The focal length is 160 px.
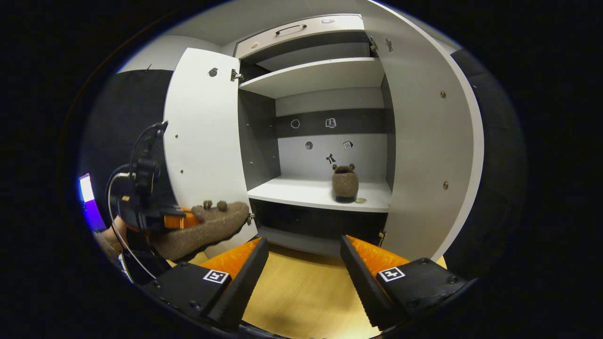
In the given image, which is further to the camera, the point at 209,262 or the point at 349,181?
the point at 349,181

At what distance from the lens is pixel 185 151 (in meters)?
0.29

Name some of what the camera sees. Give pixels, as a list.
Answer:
- dark handle [288, 29]

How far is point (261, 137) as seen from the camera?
59.9cm

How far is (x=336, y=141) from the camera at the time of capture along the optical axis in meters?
0.62

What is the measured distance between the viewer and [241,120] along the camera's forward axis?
0.48 m

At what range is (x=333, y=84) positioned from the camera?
0.50 m

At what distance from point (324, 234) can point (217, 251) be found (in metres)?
0.39

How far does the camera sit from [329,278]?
406 millimetres

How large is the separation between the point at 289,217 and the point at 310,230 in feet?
0.50

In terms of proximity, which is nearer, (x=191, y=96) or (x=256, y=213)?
(x=191, y=96)

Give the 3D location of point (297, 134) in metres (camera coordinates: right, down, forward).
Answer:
(-0.027, -0.207, 0.678)

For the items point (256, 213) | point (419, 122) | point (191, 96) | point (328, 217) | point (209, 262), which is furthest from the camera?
point (328, 217)

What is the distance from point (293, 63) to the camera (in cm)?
53.3

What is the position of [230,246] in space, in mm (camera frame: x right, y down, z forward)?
(-248, 279, 411)

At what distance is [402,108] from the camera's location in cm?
20.9

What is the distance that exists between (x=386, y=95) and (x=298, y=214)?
0.69 metres

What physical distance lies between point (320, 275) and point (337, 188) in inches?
14.86
